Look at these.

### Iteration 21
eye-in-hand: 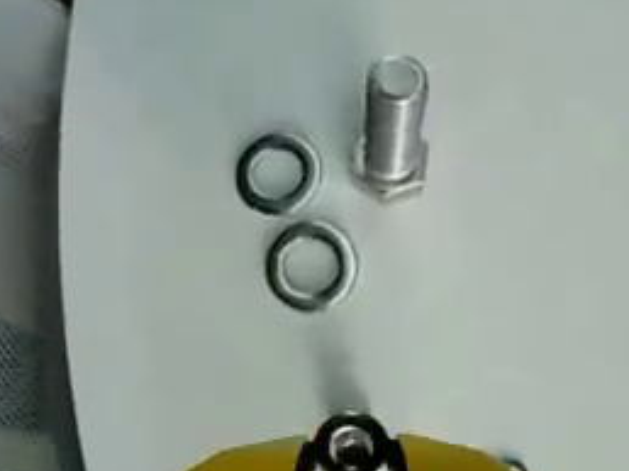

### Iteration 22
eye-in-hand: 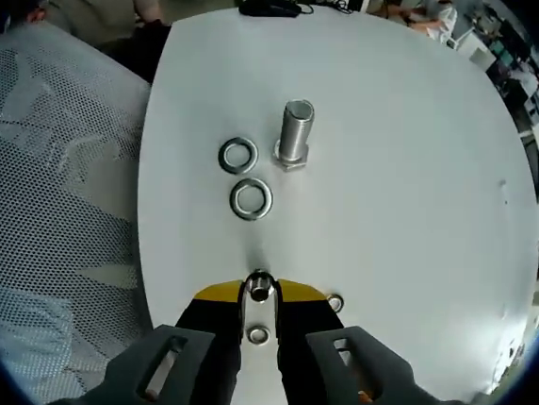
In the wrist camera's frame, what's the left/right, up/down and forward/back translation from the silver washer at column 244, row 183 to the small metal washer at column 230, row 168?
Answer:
left 13 millimeters, then up 14 millimeters, then forward 4 millimeters
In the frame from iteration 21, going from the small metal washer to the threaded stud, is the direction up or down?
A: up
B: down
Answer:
A
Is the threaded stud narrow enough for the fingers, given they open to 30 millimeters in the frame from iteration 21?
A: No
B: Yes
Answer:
B
